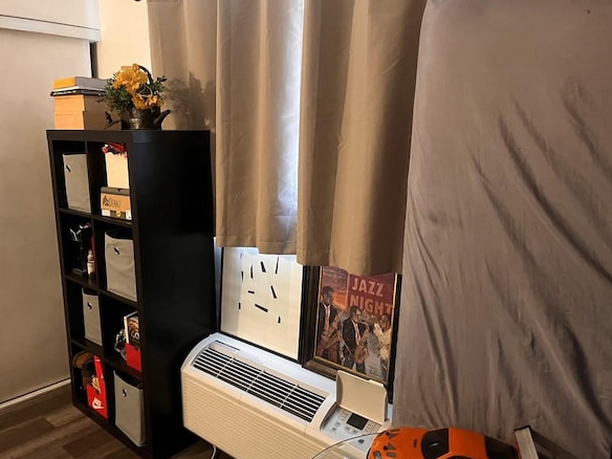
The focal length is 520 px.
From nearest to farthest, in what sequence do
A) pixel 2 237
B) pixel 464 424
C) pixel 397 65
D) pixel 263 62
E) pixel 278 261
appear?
pixel 464 424 < pixel 397 65 < pixel 263 62 < pixel 278 261 < pixel 2 237

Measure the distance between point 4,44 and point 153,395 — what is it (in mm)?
1476

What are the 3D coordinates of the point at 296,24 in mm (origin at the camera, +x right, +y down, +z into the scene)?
(-29, -587, 1484)

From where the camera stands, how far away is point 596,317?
35.5 inches

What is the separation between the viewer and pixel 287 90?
151 cm

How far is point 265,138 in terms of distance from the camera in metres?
1.53

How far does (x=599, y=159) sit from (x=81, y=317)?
1979mm

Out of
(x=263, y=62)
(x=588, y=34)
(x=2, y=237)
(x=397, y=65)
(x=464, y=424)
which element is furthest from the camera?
(x=2, y=237)

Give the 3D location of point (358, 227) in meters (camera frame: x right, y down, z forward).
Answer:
(0.14, 0.00, 1.37)

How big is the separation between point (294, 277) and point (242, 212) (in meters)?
0.29

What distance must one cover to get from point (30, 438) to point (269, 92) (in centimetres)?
166

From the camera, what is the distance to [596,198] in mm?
877

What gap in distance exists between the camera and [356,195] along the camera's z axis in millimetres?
1368

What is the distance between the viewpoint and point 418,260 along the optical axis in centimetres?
108

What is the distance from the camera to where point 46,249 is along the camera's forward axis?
228cm

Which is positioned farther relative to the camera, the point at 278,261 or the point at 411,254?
the point at 278,261

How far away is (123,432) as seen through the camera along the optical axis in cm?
197

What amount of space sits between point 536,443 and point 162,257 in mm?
1250

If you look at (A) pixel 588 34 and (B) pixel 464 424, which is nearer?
(A) pixel 588 34

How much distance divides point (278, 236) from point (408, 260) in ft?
1.90

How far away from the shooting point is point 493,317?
995mm

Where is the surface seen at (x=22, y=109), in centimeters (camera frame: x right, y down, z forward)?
(-116, -49, 210)
